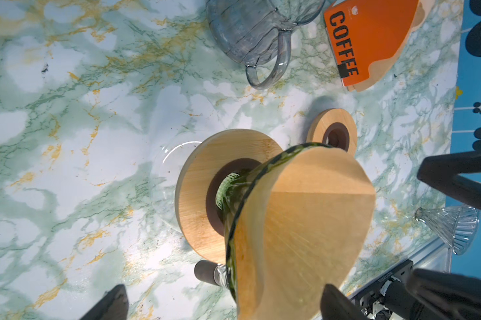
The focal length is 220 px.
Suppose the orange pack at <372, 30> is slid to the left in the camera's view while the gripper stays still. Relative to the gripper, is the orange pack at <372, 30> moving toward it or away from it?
Toward it
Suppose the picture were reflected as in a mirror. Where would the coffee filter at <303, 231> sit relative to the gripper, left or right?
Left
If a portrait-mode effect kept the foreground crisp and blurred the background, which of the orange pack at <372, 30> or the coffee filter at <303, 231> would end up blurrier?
The orange pack
